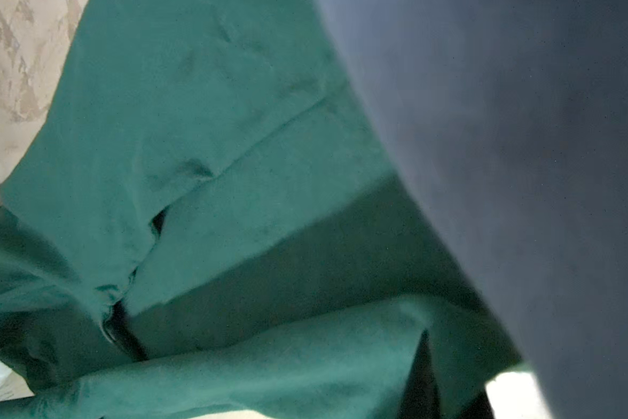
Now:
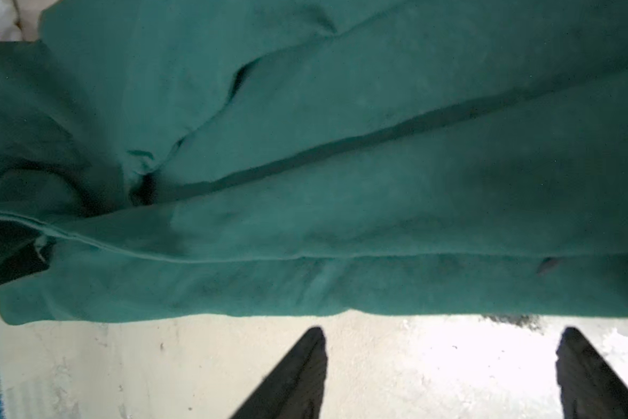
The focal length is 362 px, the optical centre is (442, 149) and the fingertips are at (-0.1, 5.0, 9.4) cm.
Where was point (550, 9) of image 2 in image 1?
[338, 143]
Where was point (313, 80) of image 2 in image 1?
[209, 212]
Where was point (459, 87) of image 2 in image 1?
[303, 205]
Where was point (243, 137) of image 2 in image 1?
[176, 264]
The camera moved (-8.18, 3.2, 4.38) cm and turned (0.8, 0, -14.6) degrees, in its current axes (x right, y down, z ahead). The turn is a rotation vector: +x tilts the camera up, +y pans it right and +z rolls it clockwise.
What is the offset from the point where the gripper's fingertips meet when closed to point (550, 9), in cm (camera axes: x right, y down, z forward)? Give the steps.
In image 1: (338, 143)
Lens distortion: small
With the camera's turn undone = (338, 143) rotated by (-0.8, 0, 14.6) degrees = (342, 122)
Shift in x = 342 - 550 = -208 px
Pixels from centre = 342 - 442 = -100 px
Depth = (focal length * move right - pixels from centre * move ahead) / shift = (362 * (-8.18) - (-100) * 4.38) / (-208) = (-2961.16 - (-438)) / (-208) = -2523.16 / (-208) = 12.1 cm
Right of the camera ~ 3.6 cm
Down from the camera ~ -4.4 cm
From the fingertips = (right, down, depth) - fingertips = (3.6, -4.4, 12.1) - (-0.1, 5.0, 9.4) = (3.7, -9.4, 2.7) cm
If I closed now, would that point be between the fingertips? no
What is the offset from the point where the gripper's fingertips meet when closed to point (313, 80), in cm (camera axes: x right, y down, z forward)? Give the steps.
In image 1: (209, 212)
Lens distortion: small
With the camera's turn undone = (209, 212) rotated by (-0.8, 0, 14.6) degrees = (200, 156)
Shift in x = 200 - 313 = -113 px
Pixels from centre = 200 - 442 = -242 px
Depth = (focal length * move right - pixels from centre * move ahead) / shift = (362 * (-8.18) - (-242) * 4.38) / (-113) = (-2961.16 - (-1059.96)) / (-113) = -1901.2 / (-113) = 16.8 cm
Right of the camera ~ -6.0 cm
Down from the camera ~ -3.0 cm
From the fingertips = (right, down, depth) - fingertips = (-6.0, -3.0, 16.8) - (-0.1, 5.0, 9.4) = (-5.9, -8.0, 7.4) cm
If I closed now, would that point be between the fingertips? no
